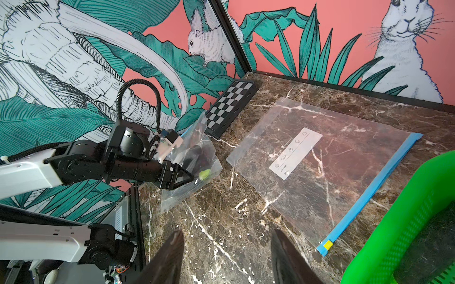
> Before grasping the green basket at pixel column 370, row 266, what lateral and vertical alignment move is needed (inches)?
That's 6 in right and 4 in down.
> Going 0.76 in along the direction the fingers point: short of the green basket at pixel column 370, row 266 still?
Yes.
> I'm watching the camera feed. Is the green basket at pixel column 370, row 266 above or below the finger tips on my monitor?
The green basket at pixel column 370, row 266 appears below the finger tips in the picture.
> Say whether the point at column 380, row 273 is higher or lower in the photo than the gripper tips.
In the photo, the point at column 380, row 273 appears lower than the gripper tips.
